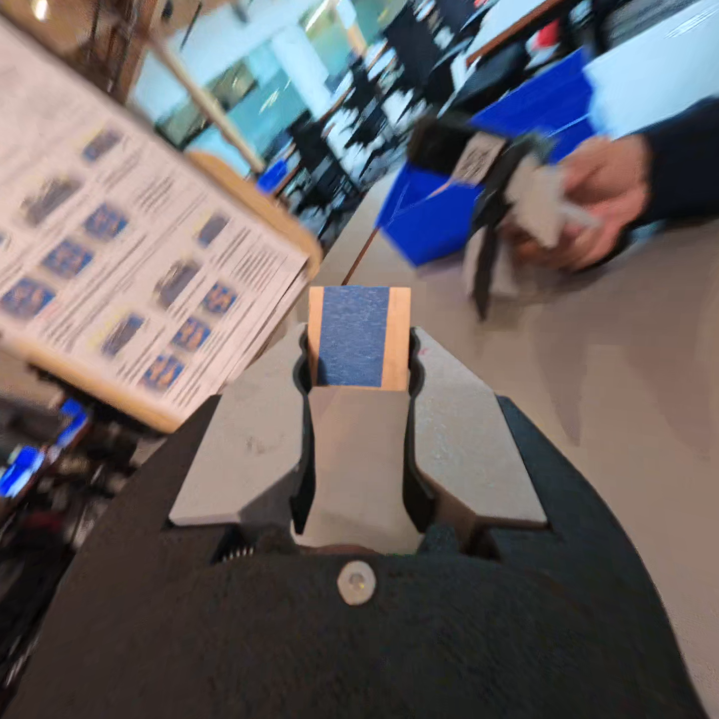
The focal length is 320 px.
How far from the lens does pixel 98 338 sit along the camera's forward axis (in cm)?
36.3

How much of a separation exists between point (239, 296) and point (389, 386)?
0.378 m

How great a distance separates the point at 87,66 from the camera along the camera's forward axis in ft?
15.855

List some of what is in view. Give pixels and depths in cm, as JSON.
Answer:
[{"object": "grey table", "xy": [600, 431], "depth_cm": 24.3}]

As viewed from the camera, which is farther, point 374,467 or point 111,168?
point 111,168

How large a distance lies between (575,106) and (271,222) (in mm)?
479

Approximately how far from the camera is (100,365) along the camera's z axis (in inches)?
14.20

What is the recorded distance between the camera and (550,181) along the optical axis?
0.199 m

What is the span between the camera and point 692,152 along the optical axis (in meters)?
0.251

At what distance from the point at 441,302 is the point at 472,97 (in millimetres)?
2049

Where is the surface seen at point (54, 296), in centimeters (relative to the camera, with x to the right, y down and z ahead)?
(-32.9, -6.7, 35.0)

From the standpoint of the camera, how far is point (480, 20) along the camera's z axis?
1.972 meters

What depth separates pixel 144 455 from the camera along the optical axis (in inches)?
115.86

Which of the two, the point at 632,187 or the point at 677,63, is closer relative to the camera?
the point at 632,187

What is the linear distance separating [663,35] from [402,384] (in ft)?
2.703

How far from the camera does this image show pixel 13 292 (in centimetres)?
33.5

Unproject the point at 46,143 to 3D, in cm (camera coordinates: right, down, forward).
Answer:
(-35.4, -24.4, 36.7)

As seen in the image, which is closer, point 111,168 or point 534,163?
point 534,163
